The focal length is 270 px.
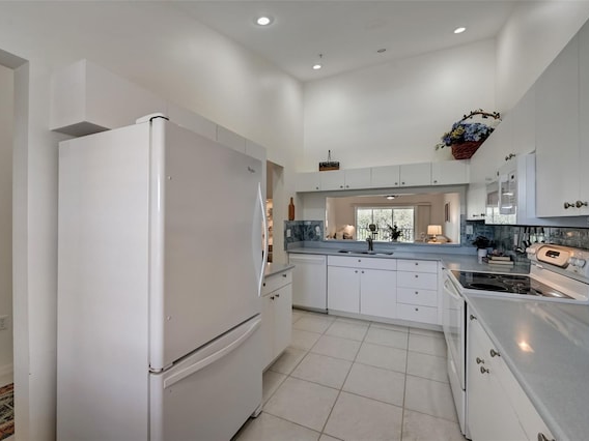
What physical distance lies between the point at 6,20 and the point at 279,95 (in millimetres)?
2864

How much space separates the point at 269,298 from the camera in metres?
2.25

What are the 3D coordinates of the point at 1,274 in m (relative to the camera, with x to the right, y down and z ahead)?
(-2.41, 0.45, 2.19)

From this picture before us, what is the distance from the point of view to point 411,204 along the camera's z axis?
3837 mm

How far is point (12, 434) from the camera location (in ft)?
5.40

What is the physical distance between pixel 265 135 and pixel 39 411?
320 cm

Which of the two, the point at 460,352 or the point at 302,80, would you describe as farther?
the point at 302,80

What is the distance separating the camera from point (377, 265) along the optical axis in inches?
137

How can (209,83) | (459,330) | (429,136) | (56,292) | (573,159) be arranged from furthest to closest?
1. (429,136)
2. (209,83)
3. (459,330)
4. (56,292)
5. (573,159)

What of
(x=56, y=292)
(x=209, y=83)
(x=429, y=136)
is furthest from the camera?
(x=429, y=136)

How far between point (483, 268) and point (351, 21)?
112 inches

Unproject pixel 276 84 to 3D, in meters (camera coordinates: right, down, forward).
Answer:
(-0.26, -1.92, 3.76)

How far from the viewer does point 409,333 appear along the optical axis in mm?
3170

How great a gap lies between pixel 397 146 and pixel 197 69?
9.20ft

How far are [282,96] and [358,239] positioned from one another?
243 centimetres

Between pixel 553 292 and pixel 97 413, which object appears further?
pixel 553 292

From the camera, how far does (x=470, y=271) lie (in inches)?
89.9

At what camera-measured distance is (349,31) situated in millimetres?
3044

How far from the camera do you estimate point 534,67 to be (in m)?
2.23

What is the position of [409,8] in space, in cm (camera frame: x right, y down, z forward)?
(115, -213, 268)

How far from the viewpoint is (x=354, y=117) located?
418cm

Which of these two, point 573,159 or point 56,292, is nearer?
point 573,159

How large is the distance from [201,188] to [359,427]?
181 cm
